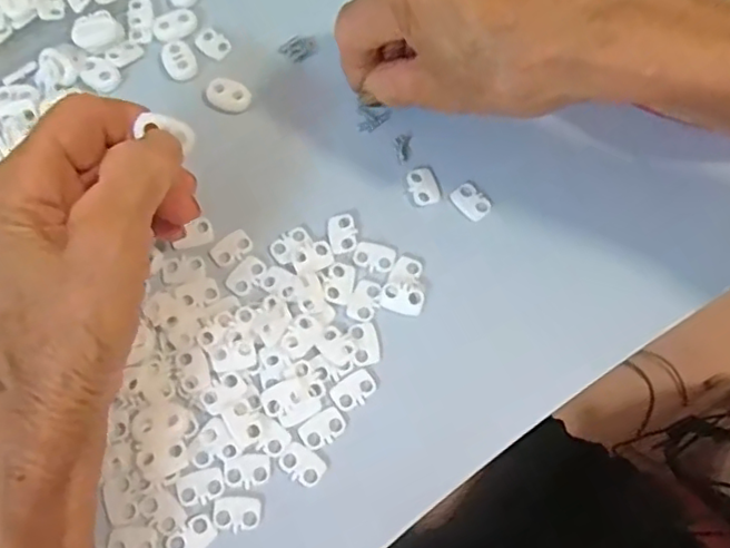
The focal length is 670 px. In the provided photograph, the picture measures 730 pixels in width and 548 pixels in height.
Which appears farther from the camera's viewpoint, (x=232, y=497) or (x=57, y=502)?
(x=232, y=497)

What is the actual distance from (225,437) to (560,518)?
0.799 ft

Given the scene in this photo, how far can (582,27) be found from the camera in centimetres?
22.3

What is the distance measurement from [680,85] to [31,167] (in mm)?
212

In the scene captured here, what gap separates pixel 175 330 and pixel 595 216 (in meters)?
0.190

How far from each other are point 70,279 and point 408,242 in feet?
0.473

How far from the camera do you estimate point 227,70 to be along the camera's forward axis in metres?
0.330

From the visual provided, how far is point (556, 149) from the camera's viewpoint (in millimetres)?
313

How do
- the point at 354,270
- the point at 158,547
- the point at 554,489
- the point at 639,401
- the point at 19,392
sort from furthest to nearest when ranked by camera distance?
the point at 639,401 > the point at 554,489 > the point at 354,270 > the point at 158,547 > the point at 19,392

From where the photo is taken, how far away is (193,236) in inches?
11.79

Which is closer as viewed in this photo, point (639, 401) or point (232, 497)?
point (232, 497)

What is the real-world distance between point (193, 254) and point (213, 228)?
14 millimetres

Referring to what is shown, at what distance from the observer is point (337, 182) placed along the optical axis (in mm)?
310

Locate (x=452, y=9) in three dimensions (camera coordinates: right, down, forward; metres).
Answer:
(0.030, -0.091, 0.234)

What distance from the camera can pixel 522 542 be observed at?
41.1 cm

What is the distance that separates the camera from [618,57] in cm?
22.0

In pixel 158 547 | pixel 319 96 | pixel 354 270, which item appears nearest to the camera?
pixel 158 547

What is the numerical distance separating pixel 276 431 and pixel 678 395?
35.24 inches

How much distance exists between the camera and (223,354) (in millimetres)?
275

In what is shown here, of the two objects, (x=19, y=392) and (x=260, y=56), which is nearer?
(x=19, y=392)

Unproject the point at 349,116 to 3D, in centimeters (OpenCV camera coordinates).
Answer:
(-0.7, -7.5, 32.2)

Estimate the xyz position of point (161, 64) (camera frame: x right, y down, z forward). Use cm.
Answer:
(-9.9, -10.3, 32.9)

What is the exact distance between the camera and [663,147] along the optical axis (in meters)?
0.310
